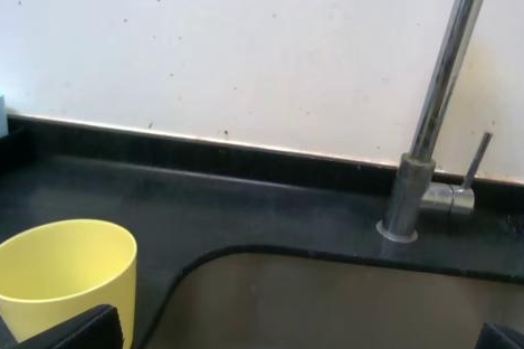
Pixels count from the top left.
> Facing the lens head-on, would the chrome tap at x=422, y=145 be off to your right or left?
left
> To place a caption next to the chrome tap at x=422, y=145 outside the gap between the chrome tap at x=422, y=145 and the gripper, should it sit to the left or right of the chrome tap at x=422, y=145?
right
